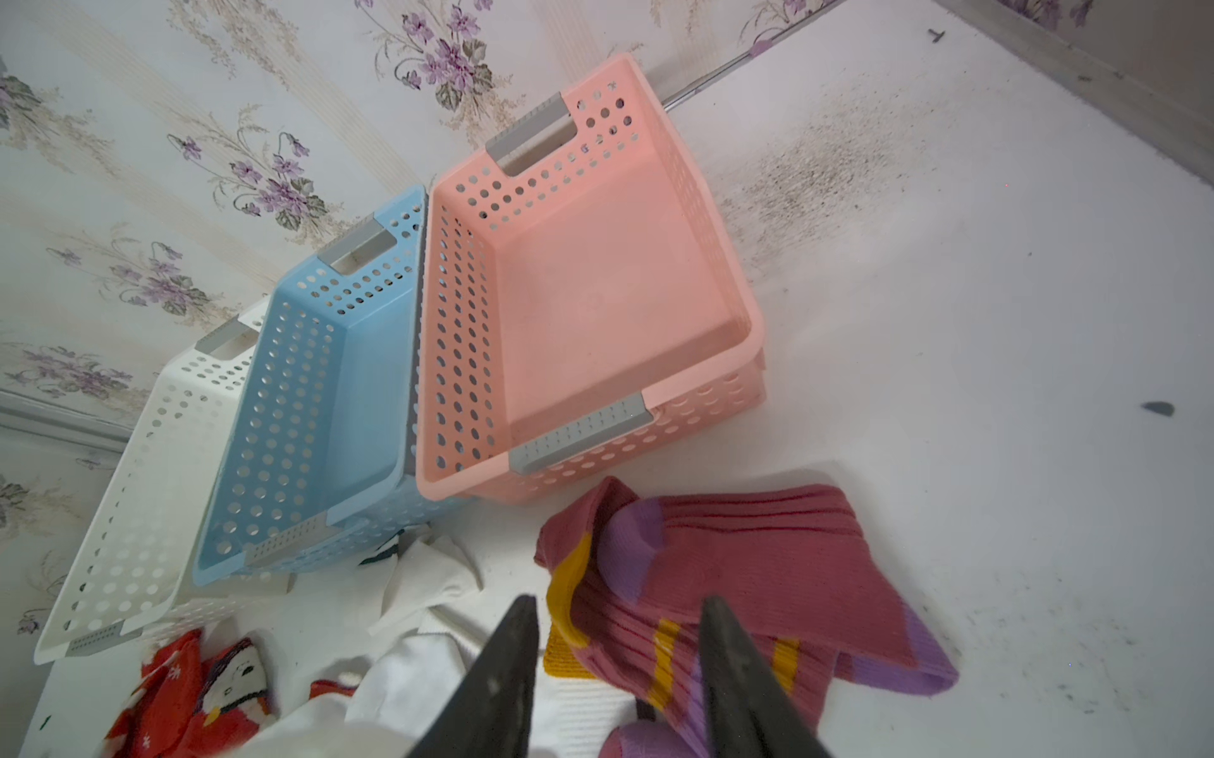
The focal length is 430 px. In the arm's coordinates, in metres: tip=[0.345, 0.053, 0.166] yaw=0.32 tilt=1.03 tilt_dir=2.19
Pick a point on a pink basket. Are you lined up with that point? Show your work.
Pink basket: pixel (592, 319)
Where the gripper would land, going straight down: (745, 624)
Offset right in the picture ≈ -0.093 m
Offset up in the picture ≈ 0.205 m
Picture right, in the arm's axes = (cos(yaw), sin(yaw)) = (cos(0.32), sin(0.32)) = (0.949, 0.315)
Picture up, in the arm's axes = (-sin(yaw), cos(yaw)) = (-0.315, 0.949)
Move = offset right × picture right + offset up × picture up = -0.093 × (0.949, 0.315) + 0.205 × (-0.315, 0.949) = (-0.153, 0.165) m
New position = tip + move = (0.345, 0.053) + (-0.153, 0.165) = (0.192, 0.218) m
Distance to move = √((-0.153)² + 0.165²) = 0.225 m
Lined up (within 0.02 m)? 0.225 ≥ 0.02, so no
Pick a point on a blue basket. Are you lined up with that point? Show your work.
Blue basket: pixel (313, 493)
Where the gripper would land, going straight down: (745, 624)
Offset right in the picture ≈ -0.386 m
Offset up in the picture ≈ 0.098 m
Picture right, in the arm's axes = (cos(yaw), sin(yaw)) = (cos(0.32), sin(0.32)) = (0.949, 0.315)
Picture up, in the arm's axes = (-sin(yaw), cos(yaw)) = (-0.315, 0.949)
Move = offset right × picture right + offset up × picture up = -0.386 × (0.949, 0.315) + 0.098 × (-0.315, 0.949) = (-0.397, -0.029) m
New position = tip + move = (0.345, 0.053) + (-0.397, -0.029) = (-0.052, 0.024) m
Distance to move = √((-0.397)² + (-0.029)²) = 0.398 m
Lined up (within 0.02 m)? 0.398 ≥ 0.02, so no
